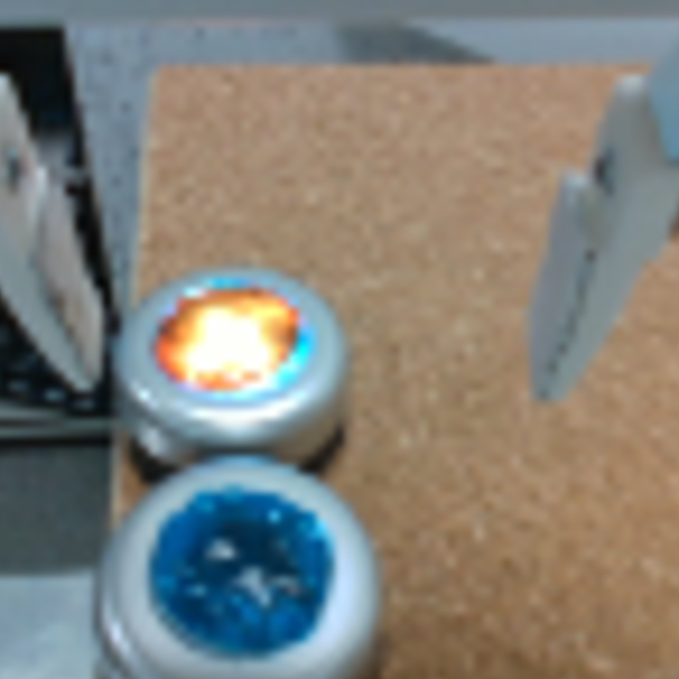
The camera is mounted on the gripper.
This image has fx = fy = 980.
### Tell me the distance from the viewpoint to point <134, 479>.
28.9 cm

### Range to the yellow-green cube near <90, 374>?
Not visible

### Could you work out the distance between the blue button near <246, 572> and point <181, 134>?
23.4 cm

### Report the point-to-point distance between the red button near <237, 339> and point <246, 88>.
19.1 cm

### how far away is point <441, 618> from the camera in this shot
26.3 cm

